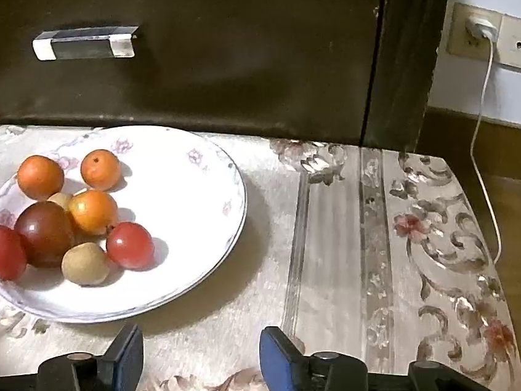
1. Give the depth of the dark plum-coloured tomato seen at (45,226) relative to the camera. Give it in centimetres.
Approximately 27 centimetres.
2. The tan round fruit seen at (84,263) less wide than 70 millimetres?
Yes.
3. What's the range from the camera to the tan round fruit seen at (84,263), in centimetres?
Approximately 26 centimetres.
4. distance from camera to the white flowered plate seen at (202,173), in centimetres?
Approximately 32 centimetres.
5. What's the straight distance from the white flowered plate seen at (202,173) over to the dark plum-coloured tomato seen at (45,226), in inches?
Approximately 5 inches.
